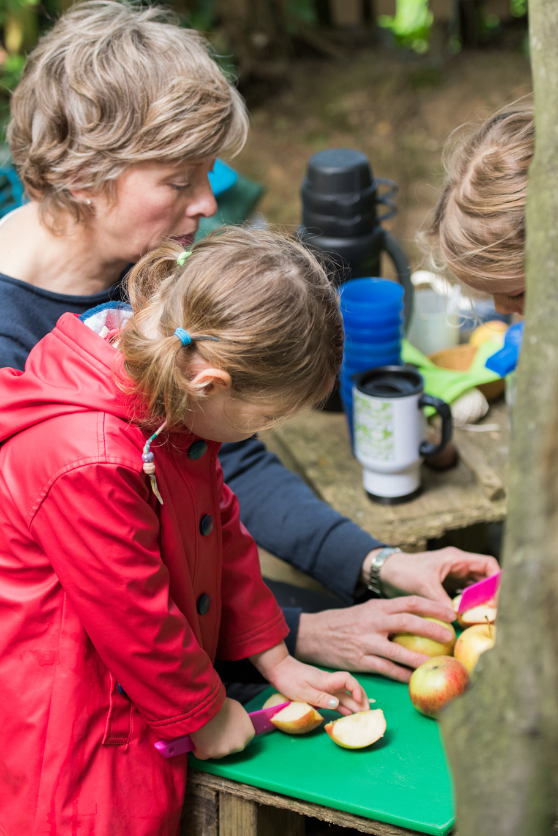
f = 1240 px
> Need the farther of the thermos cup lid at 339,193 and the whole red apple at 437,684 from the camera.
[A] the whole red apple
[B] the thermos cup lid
[B]
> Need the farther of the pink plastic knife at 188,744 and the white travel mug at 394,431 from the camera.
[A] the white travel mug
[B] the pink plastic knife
[A]
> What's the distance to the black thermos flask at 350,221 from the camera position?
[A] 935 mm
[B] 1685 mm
[B]
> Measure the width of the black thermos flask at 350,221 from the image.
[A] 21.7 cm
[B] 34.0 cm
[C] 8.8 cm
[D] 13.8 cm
[D]
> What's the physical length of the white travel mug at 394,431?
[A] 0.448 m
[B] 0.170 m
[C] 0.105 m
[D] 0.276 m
[B]
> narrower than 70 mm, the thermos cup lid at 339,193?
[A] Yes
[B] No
[B]
